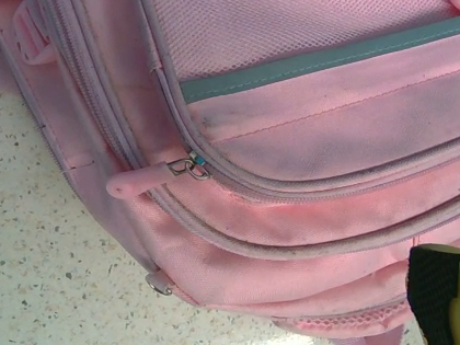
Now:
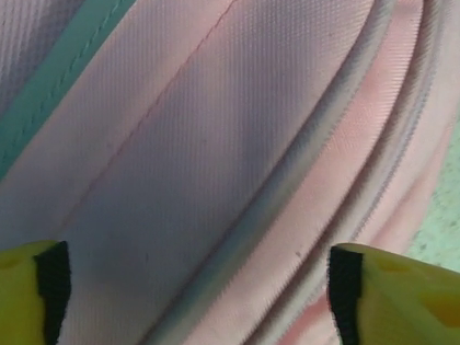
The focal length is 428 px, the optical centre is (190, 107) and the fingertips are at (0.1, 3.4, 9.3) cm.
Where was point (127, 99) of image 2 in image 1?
[440, 64]
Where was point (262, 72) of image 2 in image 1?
out of view
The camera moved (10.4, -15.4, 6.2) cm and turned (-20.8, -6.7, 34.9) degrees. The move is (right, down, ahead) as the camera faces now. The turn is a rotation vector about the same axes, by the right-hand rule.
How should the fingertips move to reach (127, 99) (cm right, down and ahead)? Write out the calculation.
Same point in image 1: (440, 64)
Lens distortion: small
Corrected for the turn = (440, 64) rotated by (20.8, 6.7, -34.9) degrees = (421, -311)
Disparity in y = -311 - 99 = -410 px
Pixels from centre = -311 - 107 = -418 px
Depth = (focal length * move down - pixels from centre * move ahead) / disparity = (428 * (-15.4) - (-418) * 6.2) / (-410) = (-6591.2 - (-2591.6)) / (-410) = -3999.6 / (-410) = 9.8 cm
Right of the camera = (x - centre x) * depth / focal length = (127 - 190) * 9.8 / 428 = -1.4 cm
Down from the camera = (y - centre y) * depth / focal length = (99 - 107) * 9.8 / 428 = -0.2 cm
Offset = (right, down, depth) - fingertips = (-1.4, -0.2, 9.8) - (0.1, 3.4, 9.3) = (-1.5, -3.6, 0.5) cm
Is that point where the fingertips would close? no
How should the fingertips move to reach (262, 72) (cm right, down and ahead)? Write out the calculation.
Same point in image 1: out of view, so can't triangulate
Depth: about 9.4 cm
Right of the camera = (x - centre x) * depth / focal length = (262 - 190) * 9.4 / 428 = 1.6 cm
Down from the camera = (y - centre y) * depth / focal length = (72 - 107) * 9.4 / 428 = -0.8 cm
Offset = (right, down, depth) - fingertips = (1.6, -0.8, 9.4) - (0.1, 3.4, 9.3) = (1.5, -4.2, 0.1) cm
Is that point where the fingertips would close? no
